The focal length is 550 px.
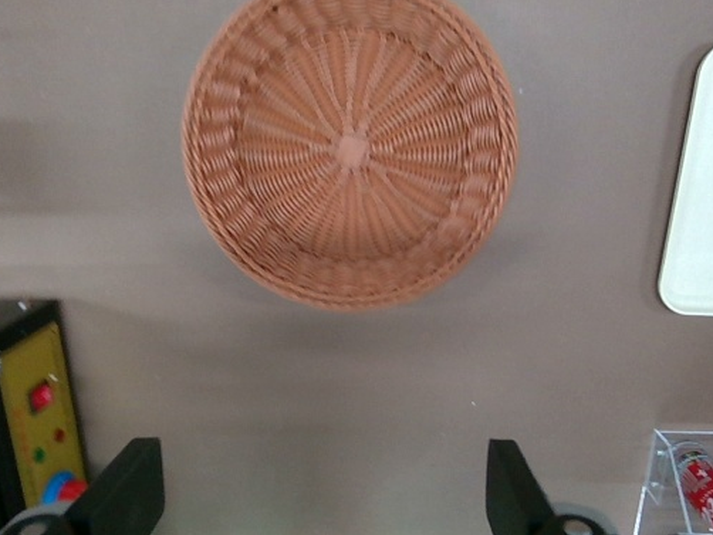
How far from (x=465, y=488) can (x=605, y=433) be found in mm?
170

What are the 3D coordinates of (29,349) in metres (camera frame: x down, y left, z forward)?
(0.079, 0.315, 0.534)

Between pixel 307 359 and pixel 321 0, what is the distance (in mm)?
351

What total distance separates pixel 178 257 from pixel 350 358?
0.683ft

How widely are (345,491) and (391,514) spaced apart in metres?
0.061

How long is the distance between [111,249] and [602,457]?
0.581 meters

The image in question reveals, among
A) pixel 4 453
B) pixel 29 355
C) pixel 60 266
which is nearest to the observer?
pixel 4 453

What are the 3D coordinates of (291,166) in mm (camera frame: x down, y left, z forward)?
(-97, 62, 531)

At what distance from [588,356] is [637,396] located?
0.243 ft

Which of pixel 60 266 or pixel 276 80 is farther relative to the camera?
pixel 60 266

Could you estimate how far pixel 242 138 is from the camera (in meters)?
0.522

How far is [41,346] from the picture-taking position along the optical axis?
1.812 ft

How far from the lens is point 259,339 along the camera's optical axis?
592 millimetres

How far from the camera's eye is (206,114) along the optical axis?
0.487 meters

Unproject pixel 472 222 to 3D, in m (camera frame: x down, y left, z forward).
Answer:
(-0.042, -0.106, 0.503)

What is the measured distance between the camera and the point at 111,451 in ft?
2.092

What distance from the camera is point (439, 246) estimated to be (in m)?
0.521

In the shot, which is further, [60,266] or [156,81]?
[60,266]

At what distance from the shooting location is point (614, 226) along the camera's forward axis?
1.779 feet

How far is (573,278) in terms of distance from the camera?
558 millimetres

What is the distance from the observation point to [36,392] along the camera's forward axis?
21.34 inches

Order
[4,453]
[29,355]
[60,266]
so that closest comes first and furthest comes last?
[4,453] < [29,355] < [60,266]
